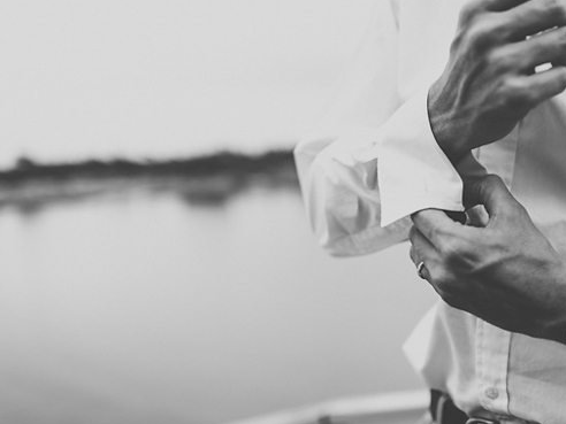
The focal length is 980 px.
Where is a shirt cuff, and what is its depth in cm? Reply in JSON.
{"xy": [414, 166], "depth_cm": 86.5}
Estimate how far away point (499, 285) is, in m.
0.788
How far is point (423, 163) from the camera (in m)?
0.863
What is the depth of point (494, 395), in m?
0.888
